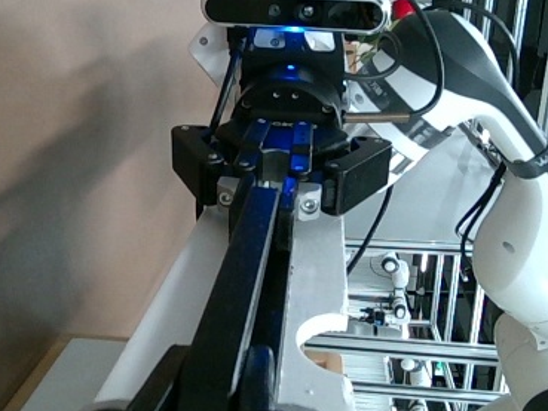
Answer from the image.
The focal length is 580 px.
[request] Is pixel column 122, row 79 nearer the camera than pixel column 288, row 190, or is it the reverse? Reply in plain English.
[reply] Comparing pixel column 122, row 79 with pixel column 288, row 190, the nearer to the camera is pixel column 288, row 190.
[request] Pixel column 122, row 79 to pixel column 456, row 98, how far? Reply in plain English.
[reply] The segment joining pixel column 122, row 79 and pixel column 456, row 98 has a length of 11.6 in.
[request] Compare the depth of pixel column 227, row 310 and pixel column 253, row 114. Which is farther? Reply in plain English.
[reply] Depth comparison of pixel column 227, row 310 and pixel column 253, row 114: the farther is pixel column 253, row 114.
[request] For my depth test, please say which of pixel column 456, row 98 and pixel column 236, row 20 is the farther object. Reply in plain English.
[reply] Comparing pixel column 236, row 20 and pixel column 456, row 98, the more distant object is pixel column 456, row 98.
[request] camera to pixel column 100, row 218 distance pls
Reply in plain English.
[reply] Pixel column 100, row 218 has a depth from the camera of 19.0 in.
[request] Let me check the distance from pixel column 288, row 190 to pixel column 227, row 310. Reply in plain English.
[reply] The 3D distance between pixel column 288, row 190 and pixel column 227, row 310 comes to 4.6 in.
